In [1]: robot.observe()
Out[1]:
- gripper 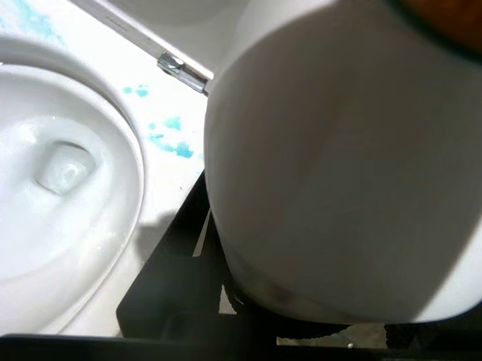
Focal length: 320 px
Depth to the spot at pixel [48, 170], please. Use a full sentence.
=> From the viewpoint of this photo, the spot at pixel [48, 170] is 52.1 cm away.
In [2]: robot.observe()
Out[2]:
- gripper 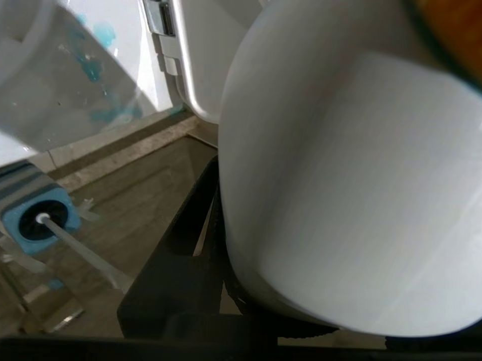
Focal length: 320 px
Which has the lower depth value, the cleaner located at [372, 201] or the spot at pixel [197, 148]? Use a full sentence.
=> Of the cleaner located at [372, 201] and the spot at pixel [197, 148], the shallower in depth is the cleaner located at [372, 201].
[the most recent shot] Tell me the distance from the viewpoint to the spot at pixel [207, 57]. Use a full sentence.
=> Along the camera's viewing axis, the spot at pixel [207, 57] is 31.0 cm out.
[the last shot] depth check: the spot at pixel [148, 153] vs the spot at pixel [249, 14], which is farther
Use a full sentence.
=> Between the spot at pixel [148, 153] and the spot at pixel [249, 14], the one lying at greater depth is the spot at pixel [148, 153].
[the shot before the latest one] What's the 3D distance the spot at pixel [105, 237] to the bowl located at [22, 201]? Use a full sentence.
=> From the spot at pixel [105, 237] to the bowl located at [22, 201] it is 14.9 cm.
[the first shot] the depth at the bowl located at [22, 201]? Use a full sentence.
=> The camera is separated from the bowl located at [22, 201] by 48.1 cm.
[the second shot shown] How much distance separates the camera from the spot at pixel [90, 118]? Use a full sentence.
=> Looking through the camera, the spot at pixel [90, 118] is about 33.0 cm away.
